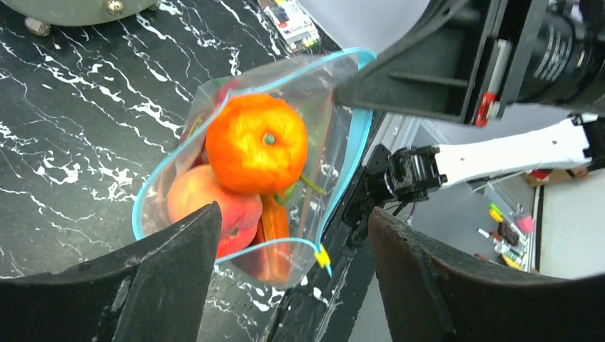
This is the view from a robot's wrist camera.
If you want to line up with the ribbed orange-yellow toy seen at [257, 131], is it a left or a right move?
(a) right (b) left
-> (b)
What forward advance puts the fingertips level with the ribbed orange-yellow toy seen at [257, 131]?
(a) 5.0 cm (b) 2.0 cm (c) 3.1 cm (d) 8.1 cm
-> (a)
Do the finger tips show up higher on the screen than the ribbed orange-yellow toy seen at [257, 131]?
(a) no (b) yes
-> (a)
